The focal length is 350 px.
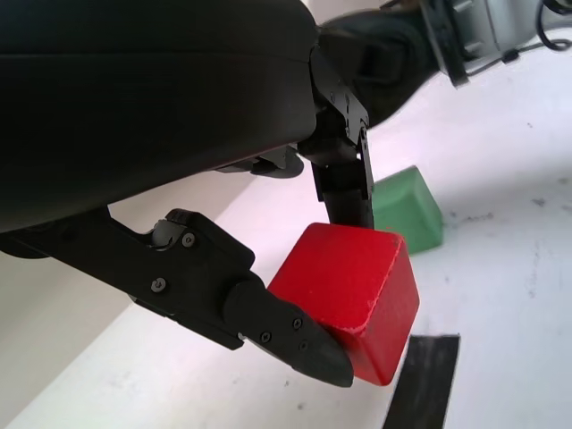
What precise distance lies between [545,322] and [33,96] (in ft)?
0.693

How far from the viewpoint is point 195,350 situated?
32.5 cm

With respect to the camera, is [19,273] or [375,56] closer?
[375,56]

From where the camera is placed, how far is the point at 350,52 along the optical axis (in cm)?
19.7

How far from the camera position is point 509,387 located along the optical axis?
15.4 cm

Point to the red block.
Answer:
[354,299]

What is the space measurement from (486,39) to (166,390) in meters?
0.346

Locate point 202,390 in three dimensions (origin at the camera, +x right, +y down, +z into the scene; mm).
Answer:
(-65, 141, 274)

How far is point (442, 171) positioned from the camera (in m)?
0.342

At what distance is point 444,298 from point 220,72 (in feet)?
0.665

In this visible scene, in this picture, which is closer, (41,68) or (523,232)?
(41,68)

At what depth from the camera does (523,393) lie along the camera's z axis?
0.149 m

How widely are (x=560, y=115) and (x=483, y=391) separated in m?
0.266

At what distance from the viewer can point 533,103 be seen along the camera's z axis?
0.349m

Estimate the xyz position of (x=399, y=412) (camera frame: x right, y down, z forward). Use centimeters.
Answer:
(5.7, 10.0, 17.2)

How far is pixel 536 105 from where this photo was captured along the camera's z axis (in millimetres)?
339

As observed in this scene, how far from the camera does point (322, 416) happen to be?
0.642ft

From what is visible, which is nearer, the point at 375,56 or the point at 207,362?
the point at 375,56
